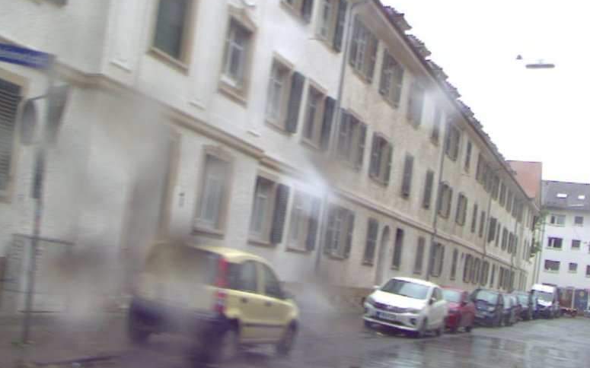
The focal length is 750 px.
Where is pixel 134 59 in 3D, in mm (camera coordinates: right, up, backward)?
(-2838, 2102, -13253)

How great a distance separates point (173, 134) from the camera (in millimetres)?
14641

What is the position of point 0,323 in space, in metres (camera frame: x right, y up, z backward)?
(-3.79, -1.72, -9.38)

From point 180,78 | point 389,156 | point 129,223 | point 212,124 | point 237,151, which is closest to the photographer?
point 129,223

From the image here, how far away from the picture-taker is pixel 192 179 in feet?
50.5

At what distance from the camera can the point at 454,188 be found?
4077 centimetres

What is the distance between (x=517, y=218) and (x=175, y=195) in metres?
55.8

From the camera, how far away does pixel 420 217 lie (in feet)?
114

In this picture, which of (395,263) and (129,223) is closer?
(129,223)

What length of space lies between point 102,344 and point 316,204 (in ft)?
43.7

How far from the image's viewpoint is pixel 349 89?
24.6m

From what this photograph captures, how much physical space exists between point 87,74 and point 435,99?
24.8 meters

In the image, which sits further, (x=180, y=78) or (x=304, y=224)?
(x=304, y=224)

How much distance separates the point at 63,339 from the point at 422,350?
41.7 feet

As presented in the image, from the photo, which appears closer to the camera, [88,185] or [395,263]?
[88,185]

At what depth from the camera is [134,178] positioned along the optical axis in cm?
1352

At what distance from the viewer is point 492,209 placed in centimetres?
5345

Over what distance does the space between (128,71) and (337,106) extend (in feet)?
37.5

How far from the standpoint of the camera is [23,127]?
31.6ft

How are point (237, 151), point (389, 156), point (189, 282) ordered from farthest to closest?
point (389, 156) → point (237, 151) → point (189, 282)

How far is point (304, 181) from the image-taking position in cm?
2164

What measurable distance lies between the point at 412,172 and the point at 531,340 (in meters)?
8.23

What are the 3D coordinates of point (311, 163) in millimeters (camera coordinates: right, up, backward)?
(475, 576, -22181)
